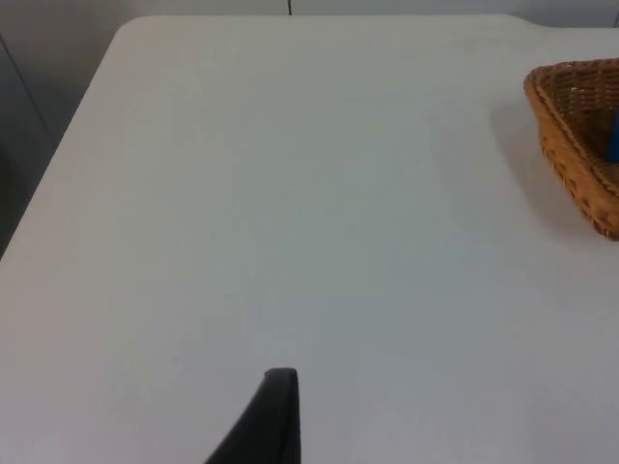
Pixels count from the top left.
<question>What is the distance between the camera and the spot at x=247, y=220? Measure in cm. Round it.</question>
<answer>53cm, roughly.</answer>
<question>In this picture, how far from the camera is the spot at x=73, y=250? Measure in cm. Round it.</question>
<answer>I'd say 52cm.</answer>
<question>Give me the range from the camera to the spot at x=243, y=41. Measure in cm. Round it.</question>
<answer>Roughly 73cm from the viewpoint.</answer>
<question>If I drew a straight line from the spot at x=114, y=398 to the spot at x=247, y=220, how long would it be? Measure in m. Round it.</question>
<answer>0.19m</answer>
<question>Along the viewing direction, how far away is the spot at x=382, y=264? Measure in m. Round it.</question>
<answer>It's about 0.49m away.</answer>
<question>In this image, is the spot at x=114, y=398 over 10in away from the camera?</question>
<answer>yes</answer>
